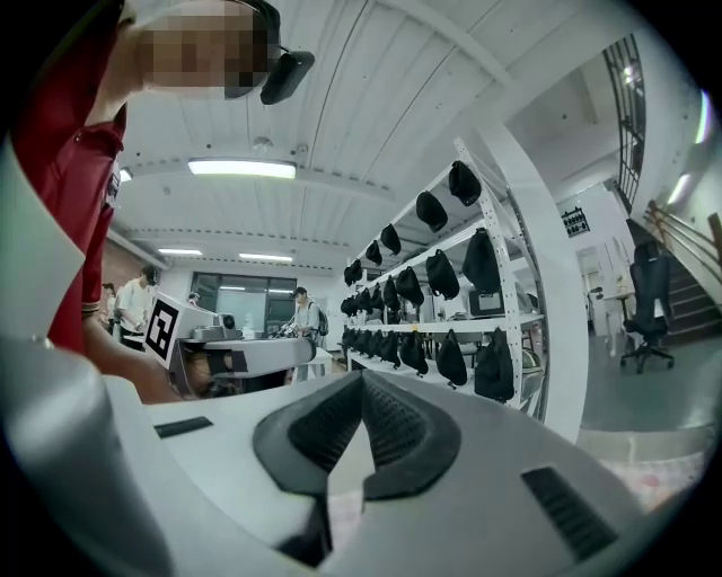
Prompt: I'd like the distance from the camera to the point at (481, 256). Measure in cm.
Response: Approximately 58.9 cm.

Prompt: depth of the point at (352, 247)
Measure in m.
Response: 4.146 m or so.

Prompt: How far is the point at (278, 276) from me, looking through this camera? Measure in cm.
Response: 492.3 cm or so.

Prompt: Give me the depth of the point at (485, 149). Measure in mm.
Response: I'd estimate 1247 mm.

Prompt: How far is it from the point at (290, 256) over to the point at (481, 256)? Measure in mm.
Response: I'd say 3939 mm.

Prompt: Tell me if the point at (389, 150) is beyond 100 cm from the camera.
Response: yep

